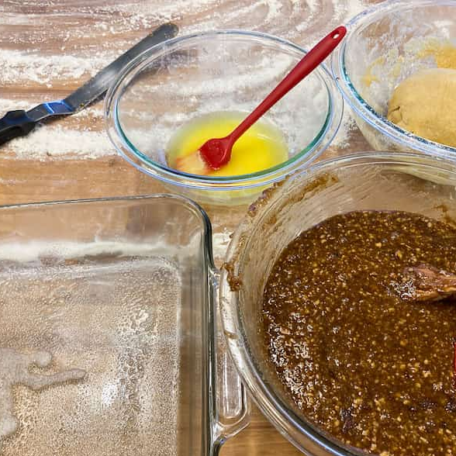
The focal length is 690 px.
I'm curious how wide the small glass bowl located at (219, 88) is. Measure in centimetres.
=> 22.5 centimetres.
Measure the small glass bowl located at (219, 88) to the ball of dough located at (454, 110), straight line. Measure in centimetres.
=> 23.3 centimetres.
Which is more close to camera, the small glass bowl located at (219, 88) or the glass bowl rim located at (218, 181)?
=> The glass bowl rim.
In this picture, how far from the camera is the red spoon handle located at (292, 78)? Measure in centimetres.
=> 59.0 centimetres.
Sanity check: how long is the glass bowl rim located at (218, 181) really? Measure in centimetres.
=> 20.3 centimetres.
